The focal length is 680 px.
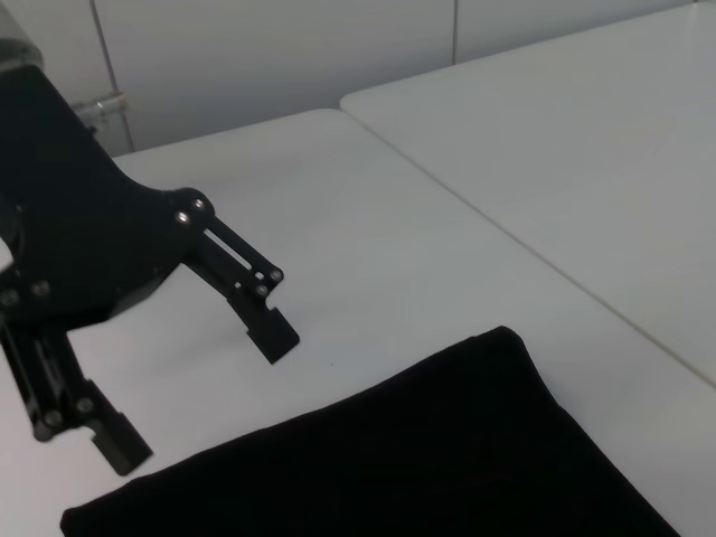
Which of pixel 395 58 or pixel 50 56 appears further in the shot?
pixel 395 58

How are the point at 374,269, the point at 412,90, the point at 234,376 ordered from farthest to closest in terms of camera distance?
the point at 412,90 > the point at 374,269 > the point at 234,376

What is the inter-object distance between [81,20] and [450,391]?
1.686ft

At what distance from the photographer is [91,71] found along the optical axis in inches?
26.88

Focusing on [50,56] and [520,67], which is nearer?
[50,56]

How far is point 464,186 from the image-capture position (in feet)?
1.96

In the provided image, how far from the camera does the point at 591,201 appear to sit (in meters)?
0.56

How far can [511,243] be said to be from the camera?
0.52 metres

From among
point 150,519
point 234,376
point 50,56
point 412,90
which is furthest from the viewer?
point 412,90

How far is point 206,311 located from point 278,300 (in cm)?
5.0

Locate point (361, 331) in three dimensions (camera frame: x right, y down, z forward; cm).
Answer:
(-0.2, 4.0, 44.5)

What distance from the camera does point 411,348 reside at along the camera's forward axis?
0.43 m

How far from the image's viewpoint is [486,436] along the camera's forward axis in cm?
36.9

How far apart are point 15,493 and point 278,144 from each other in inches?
16.41

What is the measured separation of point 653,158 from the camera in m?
0.62

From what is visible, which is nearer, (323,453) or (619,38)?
(323,453)

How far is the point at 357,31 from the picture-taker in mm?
782

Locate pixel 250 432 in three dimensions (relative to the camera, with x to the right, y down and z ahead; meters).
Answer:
(-0.064, 0.090, 0.380)

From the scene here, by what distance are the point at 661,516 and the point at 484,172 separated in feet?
1.16

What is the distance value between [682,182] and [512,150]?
150 mm

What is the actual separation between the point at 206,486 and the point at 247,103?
0.52 m

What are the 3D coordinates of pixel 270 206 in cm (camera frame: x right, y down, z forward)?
(-8.1, -5.5, 58.3)

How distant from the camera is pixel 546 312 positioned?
1.490 feet
